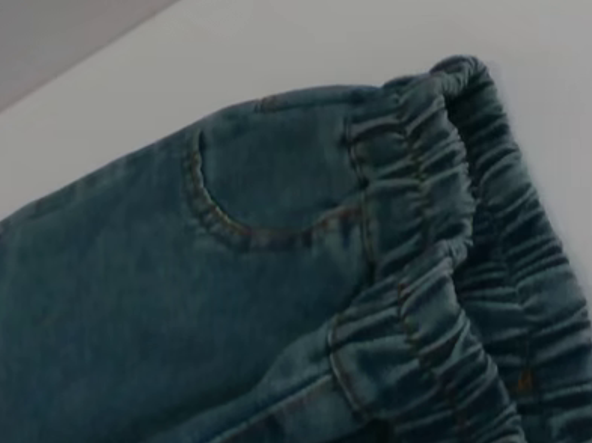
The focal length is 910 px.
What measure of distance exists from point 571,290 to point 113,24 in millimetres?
298

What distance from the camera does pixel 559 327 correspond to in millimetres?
268

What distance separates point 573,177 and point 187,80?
20.9 cm

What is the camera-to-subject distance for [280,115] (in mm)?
363

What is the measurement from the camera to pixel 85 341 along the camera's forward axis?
37.9 centimetres

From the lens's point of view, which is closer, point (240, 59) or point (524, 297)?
point (524, 297)

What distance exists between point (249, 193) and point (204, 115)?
0.241 feet

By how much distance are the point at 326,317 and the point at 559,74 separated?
0.388 feet

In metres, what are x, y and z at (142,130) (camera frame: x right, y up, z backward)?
(-0.072, 0.043, -0.438)

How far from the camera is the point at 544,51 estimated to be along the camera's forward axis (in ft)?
1.06

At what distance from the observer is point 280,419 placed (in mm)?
287

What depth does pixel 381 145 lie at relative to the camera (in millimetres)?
322

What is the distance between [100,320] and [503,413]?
184 millimetres

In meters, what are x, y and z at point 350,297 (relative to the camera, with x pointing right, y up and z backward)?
(0.019, -0.026, -0.311)

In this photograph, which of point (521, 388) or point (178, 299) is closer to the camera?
point (521, 388)

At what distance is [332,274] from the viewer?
1.048ft

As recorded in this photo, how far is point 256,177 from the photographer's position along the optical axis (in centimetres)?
35.9

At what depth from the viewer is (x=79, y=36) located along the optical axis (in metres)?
0.48

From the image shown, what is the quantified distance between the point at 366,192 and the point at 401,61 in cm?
6.9

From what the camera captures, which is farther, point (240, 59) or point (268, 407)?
point (240, 59)

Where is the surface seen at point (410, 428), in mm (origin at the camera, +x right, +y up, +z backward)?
(34, -61, -268)
